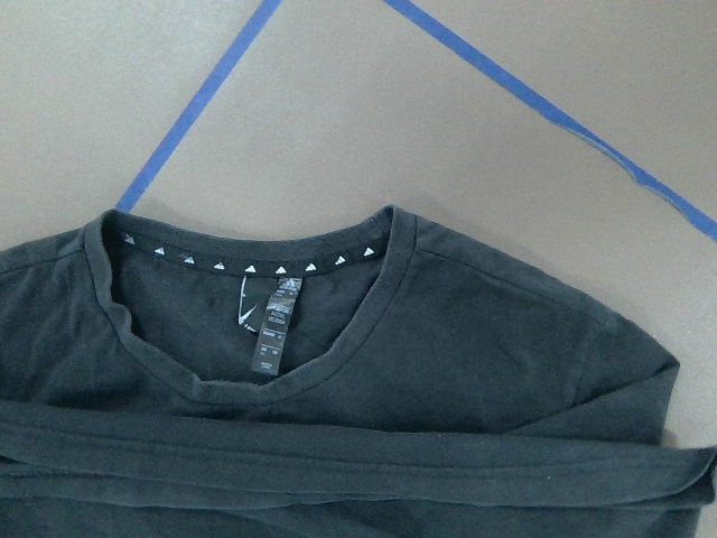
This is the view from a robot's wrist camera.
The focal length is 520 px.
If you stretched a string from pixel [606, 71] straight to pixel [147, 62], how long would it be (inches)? 11.6 inches.
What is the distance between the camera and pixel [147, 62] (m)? 0.333 metres.
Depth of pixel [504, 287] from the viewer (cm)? 31.3 centimetres.
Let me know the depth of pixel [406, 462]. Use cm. 28.3 centimetres.
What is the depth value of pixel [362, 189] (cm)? 33.0 centimetres.
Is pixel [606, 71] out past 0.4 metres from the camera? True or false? False.
